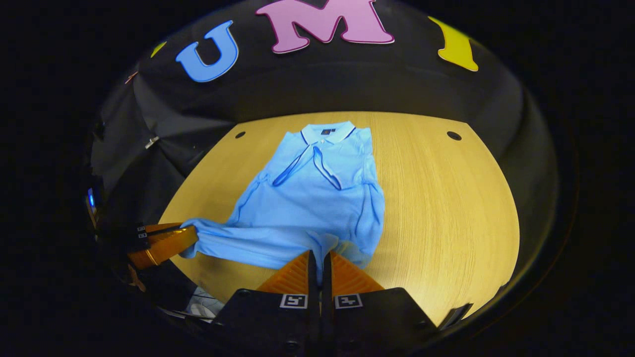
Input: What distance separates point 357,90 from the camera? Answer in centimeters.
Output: 44.3 centimeters
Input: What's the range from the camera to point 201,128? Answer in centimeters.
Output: 64.6 centimeters
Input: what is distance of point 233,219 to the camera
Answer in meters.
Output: 0.296 meters
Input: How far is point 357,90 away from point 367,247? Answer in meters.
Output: 0.519 meters
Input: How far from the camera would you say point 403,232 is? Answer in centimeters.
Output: 22.1 centimeters
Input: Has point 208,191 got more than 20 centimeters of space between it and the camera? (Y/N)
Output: Y
